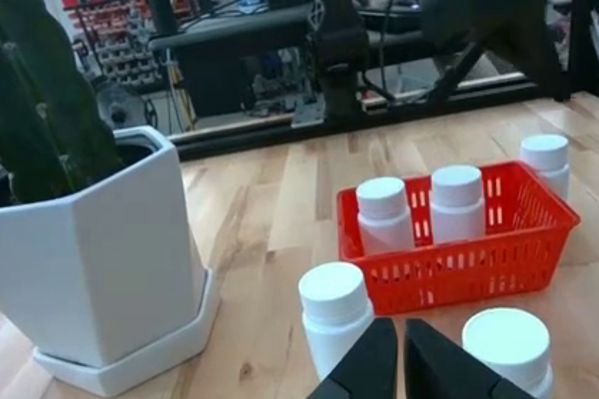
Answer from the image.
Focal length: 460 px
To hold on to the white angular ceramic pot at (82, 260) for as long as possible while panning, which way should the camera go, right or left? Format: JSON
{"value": "left"}
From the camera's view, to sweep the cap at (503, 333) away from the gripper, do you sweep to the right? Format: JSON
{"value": "yes"}
